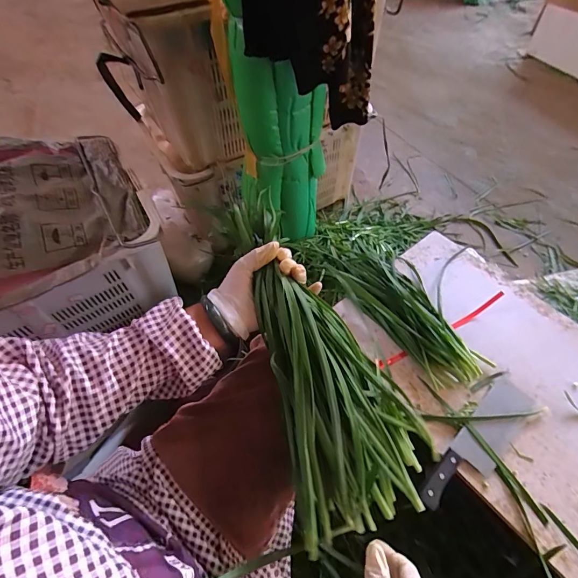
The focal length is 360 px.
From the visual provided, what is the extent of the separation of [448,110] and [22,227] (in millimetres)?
1643

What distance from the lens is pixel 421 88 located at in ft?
5.473

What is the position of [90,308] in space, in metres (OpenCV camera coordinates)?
(-0.470, 0.046, 0.852)

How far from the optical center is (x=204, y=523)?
428 millimetres

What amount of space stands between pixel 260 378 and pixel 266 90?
0.494 m

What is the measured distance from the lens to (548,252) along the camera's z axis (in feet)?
3.993

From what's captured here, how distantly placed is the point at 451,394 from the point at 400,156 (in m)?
1.067

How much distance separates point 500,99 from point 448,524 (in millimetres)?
1819

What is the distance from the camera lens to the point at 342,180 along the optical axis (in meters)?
1.224

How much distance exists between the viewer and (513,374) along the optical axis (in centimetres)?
66.8

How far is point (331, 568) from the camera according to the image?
1.942 feet

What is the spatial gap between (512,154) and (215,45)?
1.314 metres

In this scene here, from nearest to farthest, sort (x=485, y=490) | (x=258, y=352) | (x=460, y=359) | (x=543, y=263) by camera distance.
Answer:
(x=258, y=352) < (x=485, y=490) < (x=460, y=359) < (x=543, y=263)

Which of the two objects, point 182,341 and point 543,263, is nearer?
point 182,341

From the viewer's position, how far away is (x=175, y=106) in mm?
775

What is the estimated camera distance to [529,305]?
746mm

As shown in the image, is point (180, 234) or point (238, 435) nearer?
point (238, 435)

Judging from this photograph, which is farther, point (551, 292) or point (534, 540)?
point (551, 292)

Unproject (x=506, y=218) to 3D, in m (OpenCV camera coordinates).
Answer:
(0.785, -0.256, 1.302)

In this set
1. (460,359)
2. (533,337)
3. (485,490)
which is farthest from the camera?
(533,337)

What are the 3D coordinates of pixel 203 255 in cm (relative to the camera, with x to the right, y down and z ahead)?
(-25.4, -9.8, 106.5)

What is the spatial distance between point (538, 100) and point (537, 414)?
1.764 m

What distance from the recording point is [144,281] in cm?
87.2
